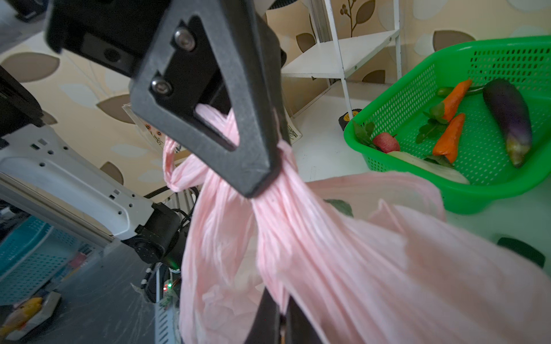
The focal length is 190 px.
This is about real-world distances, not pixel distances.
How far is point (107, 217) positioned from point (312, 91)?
722 millimetres

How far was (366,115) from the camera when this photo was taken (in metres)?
0.41

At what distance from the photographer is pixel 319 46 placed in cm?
64.9

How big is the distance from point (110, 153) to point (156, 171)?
12.5cm

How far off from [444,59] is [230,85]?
0.58m

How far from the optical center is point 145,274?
0.47m

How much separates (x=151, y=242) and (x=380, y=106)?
51.6 cm

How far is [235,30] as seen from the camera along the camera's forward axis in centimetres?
6.5

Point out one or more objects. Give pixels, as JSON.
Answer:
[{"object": "bunched handle", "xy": [277, 205]}]

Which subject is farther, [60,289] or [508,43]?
[60,289]

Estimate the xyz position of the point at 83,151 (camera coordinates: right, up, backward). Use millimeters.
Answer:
(-553, 40, -533)

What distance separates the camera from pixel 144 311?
401 mm

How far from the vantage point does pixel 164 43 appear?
77 millimetres

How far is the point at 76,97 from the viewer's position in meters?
0.49

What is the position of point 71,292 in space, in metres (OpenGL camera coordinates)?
(-0.592, -0.329, -0.540)

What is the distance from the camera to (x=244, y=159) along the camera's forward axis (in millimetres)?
65

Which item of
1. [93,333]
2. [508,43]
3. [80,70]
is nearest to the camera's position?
[508,43]

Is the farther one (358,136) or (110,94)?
(110,94)
